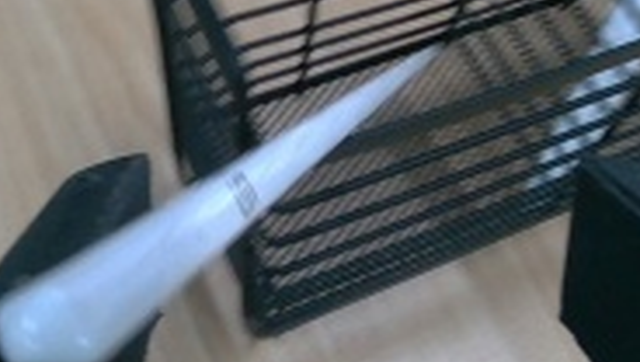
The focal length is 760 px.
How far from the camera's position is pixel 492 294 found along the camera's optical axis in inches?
10.40

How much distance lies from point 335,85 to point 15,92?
0.418 feet

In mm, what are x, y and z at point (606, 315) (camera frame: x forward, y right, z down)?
(96, 36, 17)

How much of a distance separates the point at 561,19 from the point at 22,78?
0.225 meters

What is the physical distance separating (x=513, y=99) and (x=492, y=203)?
0.120 m

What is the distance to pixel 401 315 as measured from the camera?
10.18 inches

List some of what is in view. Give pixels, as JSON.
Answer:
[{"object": "white chopstick", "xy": [255, 182]}]

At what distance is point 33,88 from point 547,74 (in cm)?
21.7

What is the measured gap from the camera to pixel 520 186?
0.273 metres

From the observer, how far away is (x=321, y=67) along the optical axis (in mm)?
300

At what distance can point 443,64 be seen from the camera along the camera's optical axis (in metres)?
0.310

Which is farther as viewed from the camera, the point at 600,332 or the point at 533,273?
the point at 533,273

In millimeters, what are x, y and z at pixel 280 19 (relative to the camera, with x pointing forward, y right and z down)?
(316, -17, -68)

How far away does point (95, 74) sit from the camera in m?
0.303

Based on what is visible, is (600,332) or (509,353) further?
(509,353)

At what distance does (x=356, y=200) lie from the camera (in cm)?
27.8

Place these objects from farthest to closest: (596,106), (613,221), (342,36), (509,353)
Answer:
(342,36), (509,353), (596,106), (613,221)

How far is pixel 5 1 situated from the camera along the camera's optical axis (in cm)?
32.0
